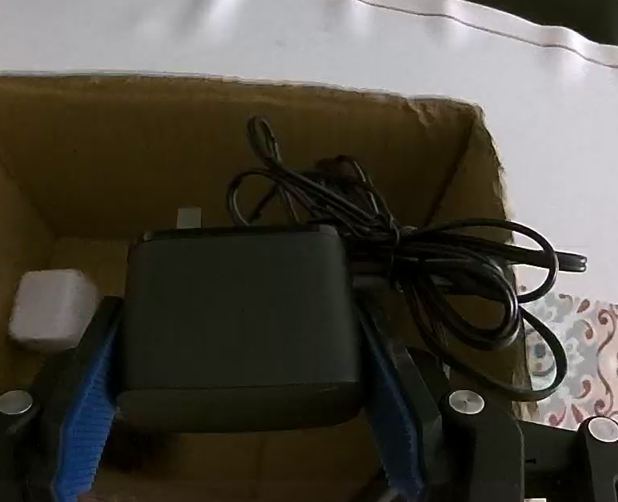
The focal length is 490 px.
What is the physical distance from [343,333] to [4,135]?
0.199m

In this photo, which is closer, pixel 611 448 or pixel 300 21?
pixel 611 448

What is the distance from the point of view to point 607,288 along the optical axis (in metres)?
0.308

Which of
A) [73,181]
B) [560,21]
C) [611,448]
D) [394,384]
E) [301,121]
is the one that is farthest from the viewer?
[560,21]

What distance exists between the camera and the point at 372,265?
12.8cm

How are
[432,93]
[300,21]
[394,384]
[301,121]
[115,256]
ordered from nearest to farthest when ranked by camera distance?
[394,384] < [301,121] < [115,256] < [432,93] < [300,21]

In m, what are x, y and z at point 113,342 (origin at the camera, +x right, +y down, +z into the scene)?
(-0.041, 0.021, 0.098)

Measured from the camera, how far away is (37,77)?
179 millimetres

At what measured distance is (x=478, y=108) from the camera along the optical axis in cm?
17.4

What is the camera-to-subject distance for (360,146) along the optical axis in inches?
7.46

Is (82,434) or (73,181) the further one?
(73,181)

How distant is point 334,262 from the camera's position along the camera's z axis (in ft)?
0.371

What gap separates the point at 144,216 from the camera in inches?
10.34

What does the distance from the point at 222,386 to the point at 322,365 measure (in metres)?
0.020

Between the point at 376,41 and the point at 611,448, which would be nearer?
the point at 611,448

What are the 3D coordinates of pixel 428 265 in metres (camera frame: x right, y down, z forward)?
(0.030, 0.004, 0.123)

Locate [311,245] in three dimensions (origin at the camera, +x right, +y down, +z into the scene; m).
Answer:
(0.001, -0.001, 0.115)

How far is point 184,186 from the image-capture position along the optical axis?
0.762 feet

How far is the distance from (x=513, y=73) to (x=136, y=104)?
0.352m

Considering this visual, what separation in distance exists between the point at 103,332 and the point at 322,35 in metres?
0.383

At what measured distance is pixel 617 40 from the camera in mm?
538

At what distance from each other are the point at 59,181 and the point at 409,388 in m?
0.222

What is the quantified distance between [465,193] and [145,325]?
13.1 cm
